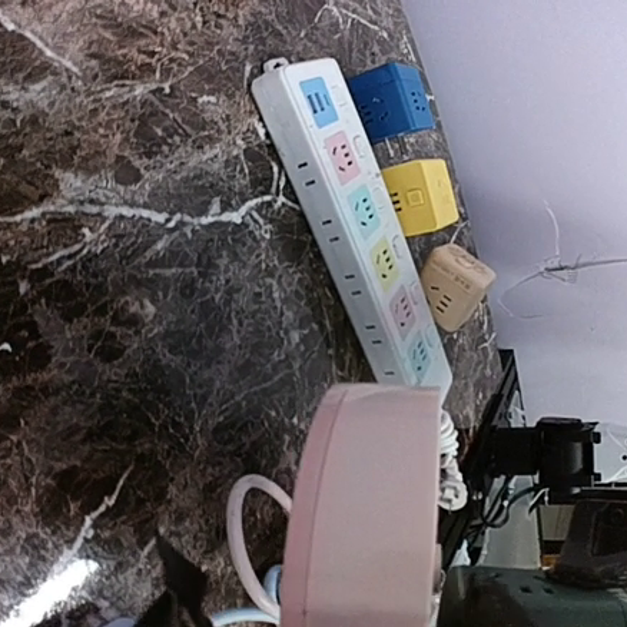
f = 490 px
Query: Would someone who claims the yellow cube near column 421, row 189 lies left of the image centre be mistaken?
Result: yes
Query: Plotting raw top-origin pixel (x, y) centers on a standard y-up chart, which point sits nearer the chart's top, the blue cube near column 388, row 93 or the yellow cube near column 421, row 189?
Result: the yellow cube
